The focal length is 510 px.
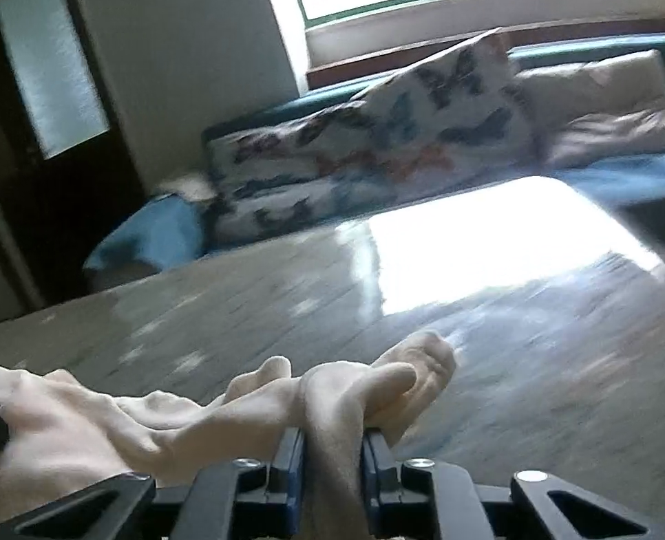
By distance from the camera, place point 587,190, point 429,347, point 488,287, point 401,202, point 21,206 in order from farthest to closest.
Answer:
point 21,206 > point 401,202 > point 587,190 > point 488,287 > point 429,347

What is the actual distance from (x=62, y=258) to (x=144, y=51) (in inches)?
50.08

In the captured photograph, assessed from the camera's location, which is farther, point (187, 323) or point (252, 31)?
point (252, 31)

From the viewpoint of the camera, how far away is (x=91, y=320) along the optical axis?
0.53m

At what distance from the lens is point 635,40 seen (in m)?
1.64

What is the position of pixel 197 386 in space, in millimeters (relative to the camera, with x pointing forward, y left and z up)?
(347, 95, -81)

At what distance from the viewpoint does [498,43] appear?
5.386 feet

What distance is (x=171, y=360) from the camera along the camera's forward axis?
393 mm

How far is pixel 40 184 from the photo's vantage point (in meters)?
2.42

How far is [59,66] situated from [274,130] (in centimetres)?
146.2

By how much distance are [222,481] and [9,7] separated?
305.1 centimetres

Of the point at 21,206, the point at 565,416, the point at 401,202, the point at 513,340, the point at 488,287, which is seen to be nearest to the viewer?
the point at 565,416

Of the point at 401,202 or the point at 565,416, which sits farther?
the point at 401,202

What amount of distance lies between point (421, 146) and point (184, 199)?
2.681 feet

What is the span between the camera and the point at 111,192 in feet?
7.69

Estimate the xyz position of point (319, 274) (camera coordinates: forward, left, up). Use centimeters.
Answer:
(45.8, 1.1, -0.4)

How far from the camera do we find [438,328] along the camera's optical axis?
1.074ft

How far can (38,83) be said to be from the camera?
7.652ft

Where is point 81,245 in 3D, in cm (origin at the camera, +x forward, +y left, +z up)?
(249.5, 133.1, 15.0)

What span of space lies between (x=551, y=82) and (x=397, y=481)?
6.043ft

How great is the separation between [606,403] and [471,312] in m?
0.12

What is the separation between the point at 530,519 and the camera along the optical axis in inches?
2.85

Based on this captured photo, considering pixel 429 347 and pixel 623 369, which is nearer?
pixel 429 347
